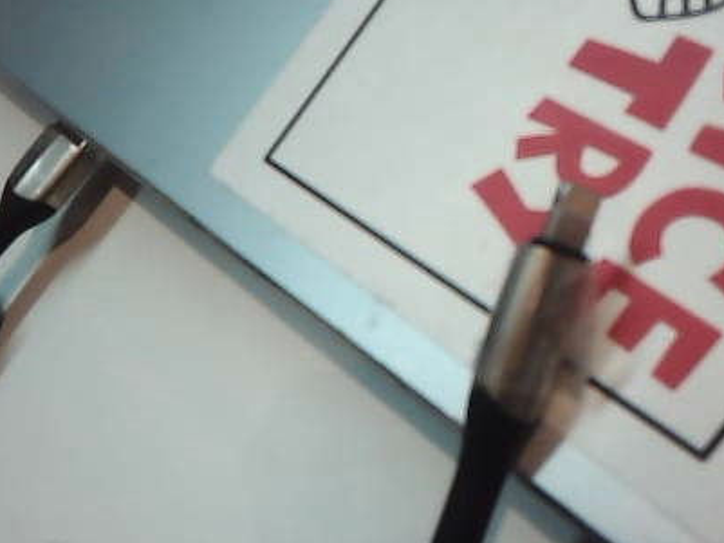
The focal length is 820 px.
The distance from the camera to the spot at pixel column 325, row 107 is 12.6 centimetres.
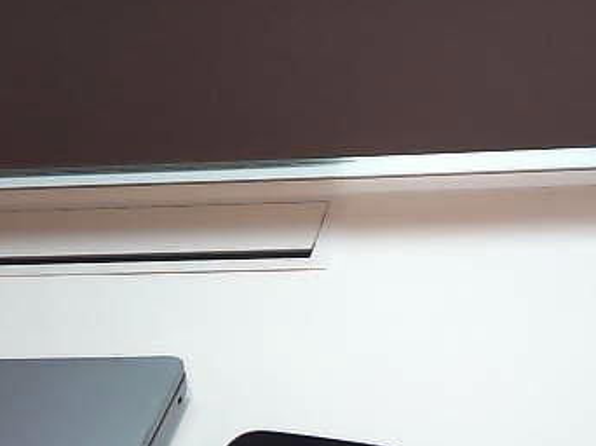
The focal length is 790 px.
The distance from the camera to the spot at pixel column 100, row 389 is 38.3 centimetres.
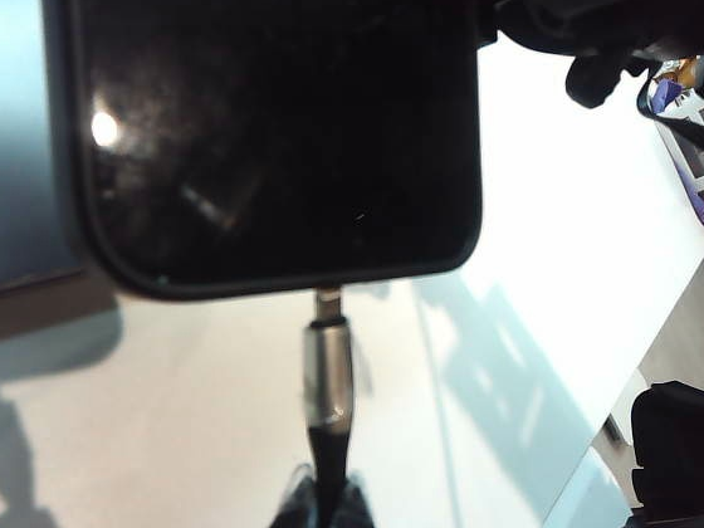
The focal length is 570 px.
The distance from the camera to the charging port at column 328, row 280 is 9.6 centimetres.
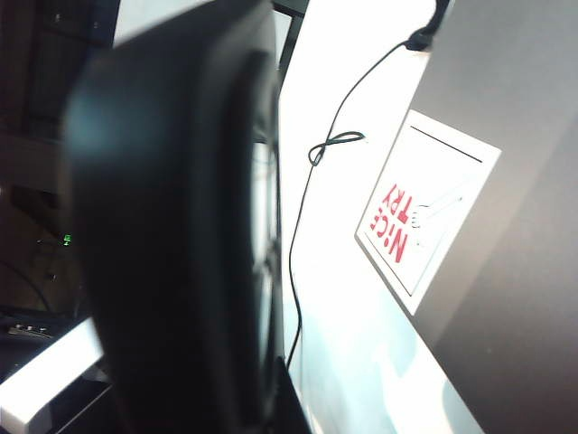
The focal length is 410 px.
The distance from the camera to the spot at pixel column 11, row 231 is 406.4 centimetres.
